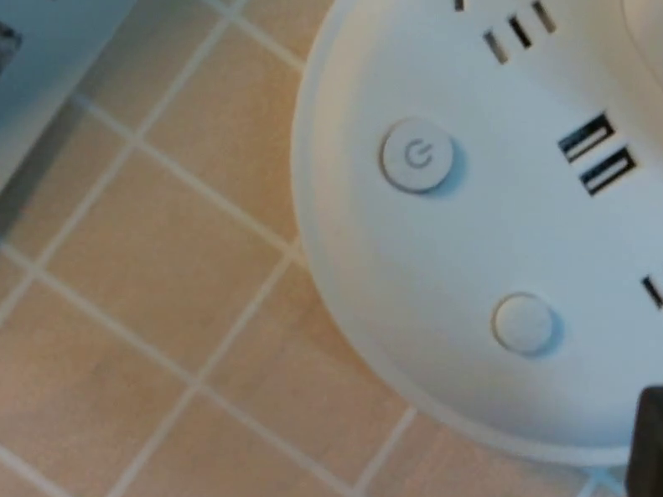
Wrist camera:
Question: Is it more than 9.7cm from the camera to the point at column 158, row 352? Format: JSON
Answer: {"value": true}

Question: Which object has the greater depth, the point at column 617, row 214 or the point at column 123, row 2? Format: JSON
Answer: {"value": "point at column 123, row 2"}

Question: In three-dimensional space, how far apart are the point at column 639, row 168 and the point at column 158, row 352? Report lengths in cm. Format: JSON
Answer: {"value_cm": 12.1}

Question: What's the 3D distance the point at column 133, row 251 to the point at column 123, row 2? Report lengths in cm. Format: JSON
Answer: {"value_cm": 6.2}

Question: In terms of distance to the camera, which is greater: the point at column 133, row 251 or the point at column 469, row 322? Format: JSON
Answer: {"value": "point at column 133, row 251"}

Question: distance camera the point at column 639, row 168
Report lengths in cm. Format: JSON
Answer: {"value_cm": 16.0}

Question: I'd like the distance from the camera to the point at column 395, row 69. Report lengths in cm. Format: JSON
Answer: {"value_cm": 16.3}

